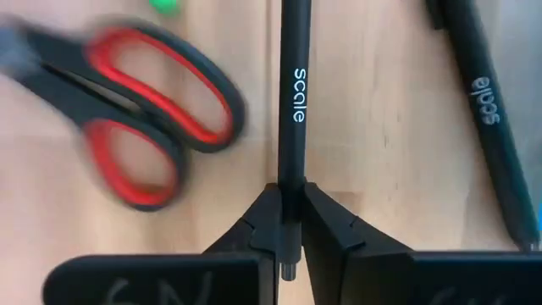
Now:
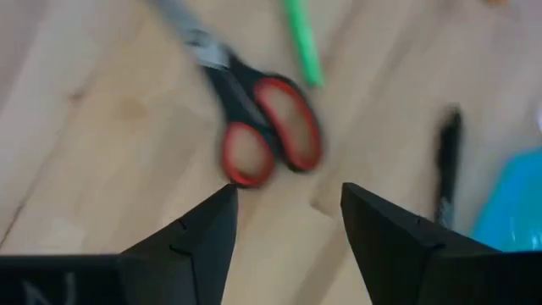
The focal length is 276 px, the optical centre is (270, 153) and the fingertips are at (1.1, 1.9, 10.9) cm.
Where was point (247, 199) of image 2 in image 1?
[172, 219]
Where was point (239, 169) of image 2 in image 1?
[140, 181]
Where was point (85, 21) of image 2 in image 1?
out of view
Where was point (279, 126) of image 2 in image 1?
[156, 100]
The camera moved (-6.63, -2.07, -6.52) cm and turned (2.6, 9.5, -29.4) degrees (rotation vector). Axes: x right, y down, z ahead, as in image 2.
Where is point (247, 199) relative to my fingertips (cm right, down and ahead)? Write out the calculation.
Same point in image 1: (172, 219)
Lens distortion: small
With the camera's turn undone = (172, 219) rotated by (-2.6, -9.5, 29.4) degrees = (92, 164)
Parallax in x = 92 - 247 = -155 px
Pixels from centre = 92 - 270 = -178 px
Depth = (focal length · move right - pixels from centre · move ahead) / parallax = (276 · (-6.63) - (-178) · (-6.52)) / (-155) = (-1829.88 - 1160.56) / (-155) = -2990.44 / (-155) = 19.3 cm
Right of the camera = (x - centre x) · depth / focal length = (247 - 270) · 19.3 / 276 = -1.6 cm
Down from the camera = (y - centre y) · depth / focal length = (199 - 153) · 19.3 / 276 = 3.2 cm
From the fingertips = (right, down, depth) - fingertips = (-1.6, 3.2, 19.3) - (1.1, 1.9, 10.9) = (-2.7, 1.3, 8.4) cm
Between the fingers? no
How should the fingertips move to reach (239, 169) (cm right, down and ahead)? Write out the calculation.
Same point in image 1: (140, 181)
Lens distortion: small
With the camera's turn undone = (140, 181) rotated by (-2.6, -9.5, 29.4) degrees = (81, 110)
Parallax in x = 81 - 239 = -158 px
Pixels from centre = 81 - 270 = -189 px
Depth = (focal length · move right - pixels from centre · move ahead) / parallax = (276 · (-6.63) - (-189) · (-6.52)) / (-158) = (-1829.88 - 1232.28) / (-158) = -3062.16 / (-158) = 19.4 cm
Right of the camera = (x - centre x) · depth / focal length = (239 - 270) · 19.4 / 276 = -2.2 cm
Down from the camera = (y - centre y) · depth / focal length = (169 - 153) · 19.4 / 276 = 1.1 cm
From the fingertips = (right, down, depth) - fingertips = (-2.2, 1.1, 19.4) - (1.1, 1.9, 10.9) = (-3.3, -0.8, 8.5) cm
Between the fingers? no
